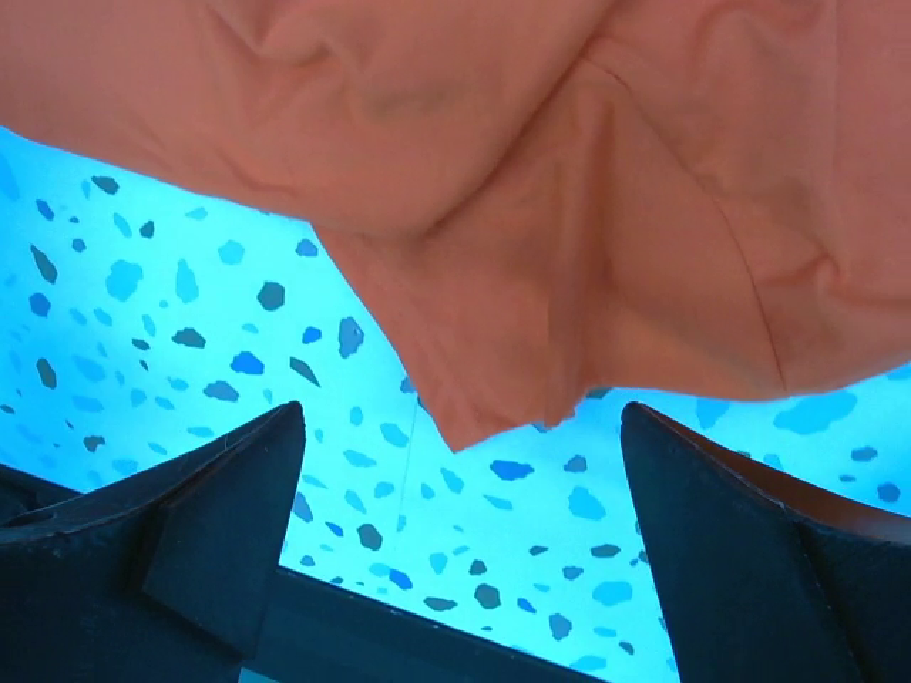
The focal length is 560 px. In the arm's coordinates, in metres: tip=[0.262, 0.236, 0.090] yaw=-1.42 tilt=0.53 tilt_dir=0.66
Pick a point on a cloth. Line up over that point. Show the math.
Cloth: pixel (571, 198)
Where the gripper would land: (519, 315)
Gap right in the picture ≈ 0.017 m
Gap up in the picture ≈ 0.046 m
Picture right, in the arm's axes = (cos(yaw), sin(yaw)) = (cos(-1.42), sin(-1.42)) = (0.150, -0.989)
Picture up, in the arm's axes = (-sin(yaw), cos(yaw)) = (0.989, 0.150)
Move = gap right × picture right + gap up × picture up = 0.017 × (0.150, -0.989) + 0.046 × (0.989, 0.150) = (0.048, -0.010) m
Goal = tip + move = (0.262, 0.236) + (0.048, -0.010) = (0.310, 0.226) m
Distance to move = √(0.048² + (-0.010)²) = 0.049 m
Lined up before the move (within 0.02 m)? 0.049 ≥ 0.02, so no
